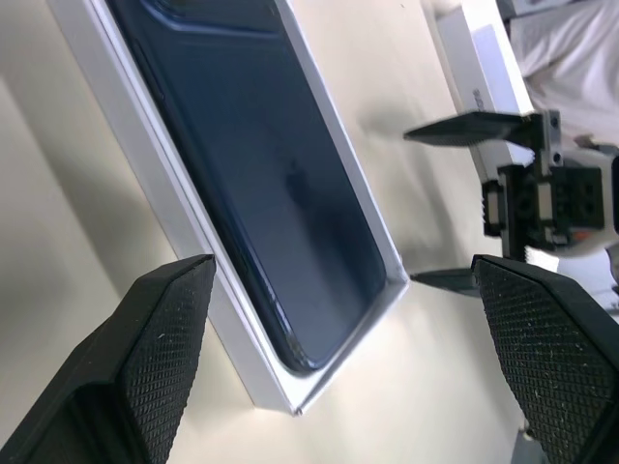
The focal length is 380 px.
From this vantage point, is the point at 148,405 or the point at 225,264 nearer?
the point at 148,405

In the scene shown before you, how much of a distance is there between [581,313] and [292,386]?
89 millimetres

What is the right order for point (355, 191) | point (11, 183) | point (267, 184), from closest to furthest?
point (11, 183)
point (267, 184)
point (355, 191)

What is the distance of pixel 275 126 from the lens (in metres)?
0.15

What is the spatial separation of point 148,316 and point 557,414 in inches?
2.99

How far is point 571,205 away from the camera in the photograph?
203mm

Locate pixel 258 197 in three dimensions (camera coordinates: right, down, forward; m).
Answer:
(-0.018, -0.013, 0.132)

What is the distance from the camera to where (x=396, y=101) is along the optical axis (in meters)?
0.28

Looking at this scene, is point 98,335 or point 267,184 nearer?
point 98,335

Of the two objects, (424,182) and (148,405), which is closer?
(148,405)

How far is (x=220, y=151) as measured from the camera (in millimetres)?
124

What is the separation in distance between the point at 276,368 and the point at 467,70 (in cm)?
36.7

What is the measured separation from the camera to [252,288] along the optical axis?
0.12 meters

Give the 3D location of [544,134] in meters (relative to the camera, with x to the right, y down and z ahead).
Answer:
(0.129, -0.055, 0.206)

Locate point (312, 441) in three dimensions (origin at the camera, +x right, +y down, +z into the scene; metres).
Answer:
(0.001, 0.085, 0.154)

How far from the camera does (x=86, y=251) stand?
11.1cm

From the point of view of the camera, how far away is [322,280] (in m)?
0.15

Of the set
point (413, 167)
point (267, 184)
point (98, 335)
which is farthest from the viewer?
point (413, 167)

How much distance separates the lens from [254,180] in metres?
0.13

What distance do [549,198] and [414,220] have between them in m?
0.08

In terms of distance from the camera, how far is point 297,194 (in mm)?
148

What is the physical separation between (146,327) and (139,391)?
1.0 centimetres
